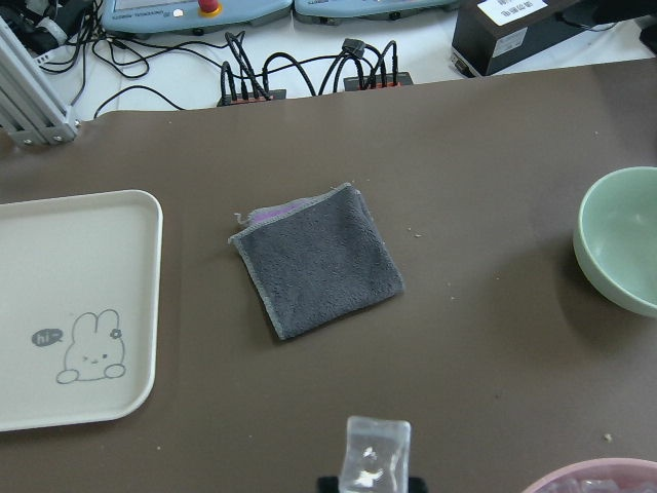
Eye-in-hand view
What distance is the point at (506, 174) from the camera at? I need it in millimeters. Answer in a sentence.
From the viewpoint of this photo, the point at (506, 174) is 479 mm away.
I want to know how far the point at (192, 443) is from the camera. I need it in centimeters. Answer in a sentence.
The distance from the camera to the point at (192, 443) is 38.0 cm.
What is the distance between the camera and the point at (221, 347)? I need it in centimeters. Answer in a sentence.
Along the camera's viewing axis, the point at (221, 347) is 41.4 cm out.
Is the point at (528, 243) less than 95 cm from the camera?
yep
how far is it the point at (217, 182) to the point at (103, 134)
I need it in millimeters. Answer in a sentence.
The distance separating the point at (217, 182) and the point at (103, 134) is roughly 151 mm.
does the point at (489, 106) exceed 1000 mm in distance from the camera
nope
